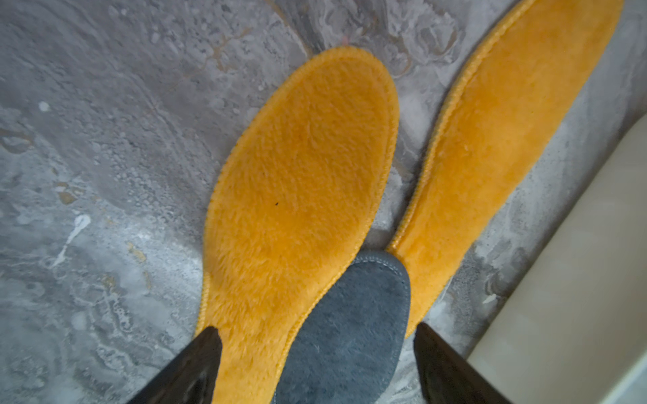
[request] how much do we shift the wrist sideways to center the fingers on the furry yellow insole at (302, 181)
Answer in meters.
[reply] Left by 0.008 m
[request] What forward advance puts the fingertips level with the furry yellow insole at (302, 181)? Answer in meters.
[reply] 0.040 m
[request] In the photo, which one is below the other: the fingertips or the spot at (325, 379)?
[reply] The spot at (325, 379)
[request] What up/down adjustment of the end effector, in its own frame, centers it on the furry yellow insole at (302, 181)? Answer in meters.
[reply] Up by 0.049 m
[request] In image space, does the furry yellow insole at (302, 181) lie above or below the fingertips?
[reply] Above
